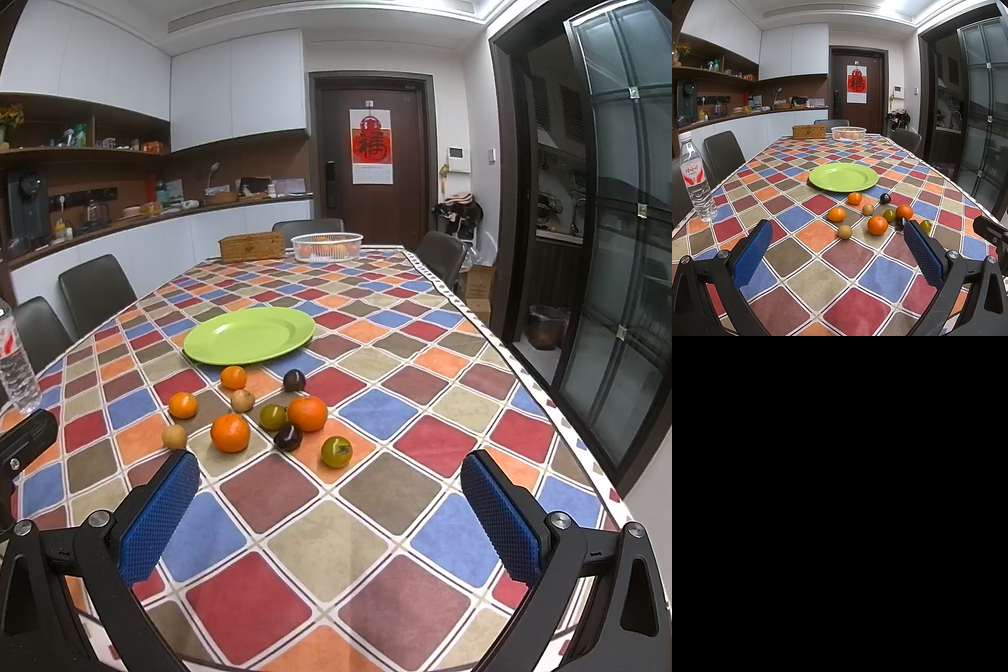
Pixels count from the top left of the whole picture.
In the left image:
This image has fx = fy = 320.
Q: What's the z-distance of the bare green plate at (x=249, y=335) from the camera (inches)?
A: Roughly 21.1 in
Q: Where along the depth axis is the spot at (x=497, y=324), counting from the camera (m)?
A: Roughly 2.061 m
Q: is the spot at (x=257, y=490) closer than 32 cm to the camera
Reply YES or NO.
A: YES
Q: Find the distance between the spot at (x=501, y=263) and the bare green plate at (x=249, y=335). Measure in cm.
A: Roughly 189.9 cm
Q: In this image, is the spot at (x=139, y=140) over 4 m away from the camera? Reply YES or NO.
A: NO
